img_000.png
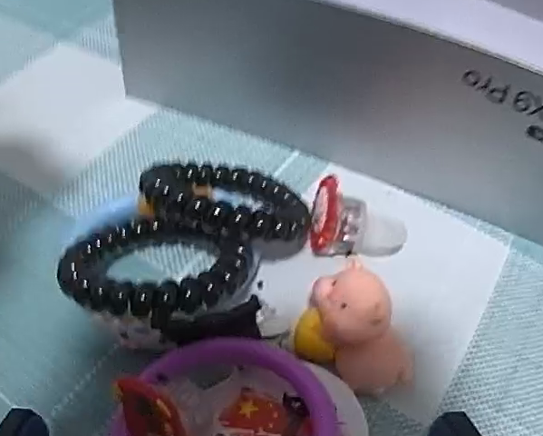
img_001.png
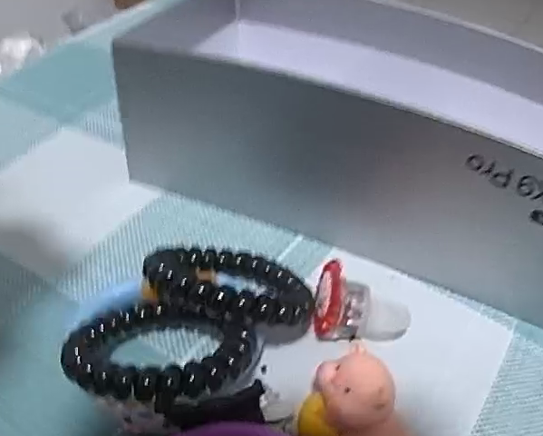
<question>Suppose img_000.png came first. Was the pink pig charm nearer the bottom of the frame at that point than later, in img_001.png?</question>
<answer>no</answer>
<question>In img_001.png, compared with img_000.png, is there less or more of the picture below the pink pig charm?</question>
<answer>less</answer>
